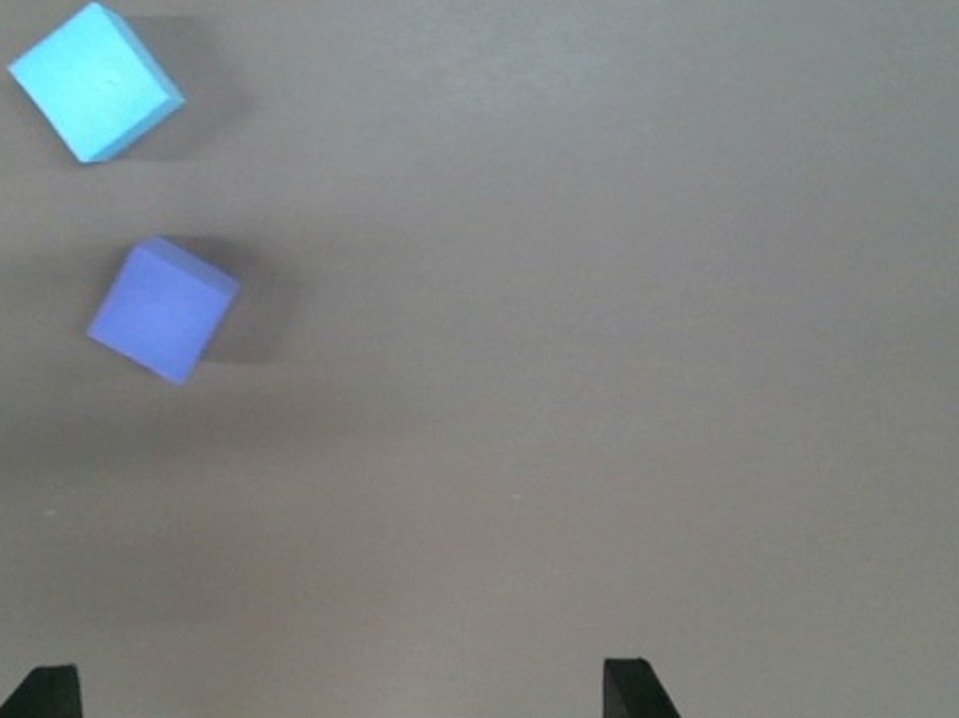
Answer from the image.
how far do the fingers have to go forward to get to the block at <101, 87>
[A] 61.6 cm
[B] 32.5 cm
B
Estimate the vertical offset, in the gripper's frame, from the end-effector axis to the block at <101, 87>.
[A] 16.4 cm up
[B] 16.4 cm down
A
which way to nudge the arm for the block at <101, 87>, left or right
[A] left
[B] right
A
